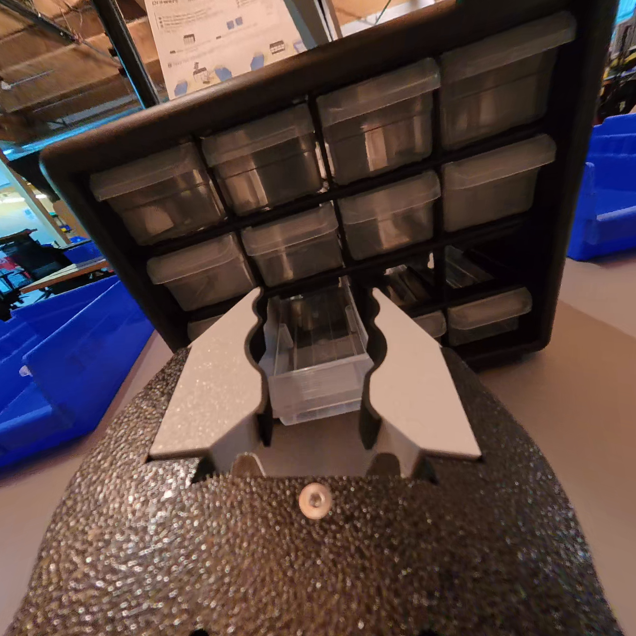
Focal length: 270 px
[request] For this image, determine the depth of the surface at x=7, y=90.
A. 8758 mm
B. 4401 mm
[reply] B. 4401 mm
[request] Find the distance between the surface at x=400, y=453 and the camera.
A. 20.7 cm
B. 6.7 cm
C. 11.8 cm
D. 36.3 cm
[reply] B. 6.7 cm
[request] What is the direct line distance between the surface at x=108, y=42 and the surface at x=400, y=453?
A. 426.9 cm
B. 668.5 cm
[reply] B. 668.5 cm
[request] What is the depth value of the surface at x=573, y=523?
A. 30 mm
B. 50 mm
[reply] B. 50 mm
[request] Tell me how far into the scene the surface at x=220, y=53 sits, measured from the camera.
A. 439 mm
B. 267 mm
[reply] A. 439 mm
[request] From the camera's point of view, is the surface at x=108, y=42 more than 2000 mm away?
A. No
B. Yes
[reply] B. Yes
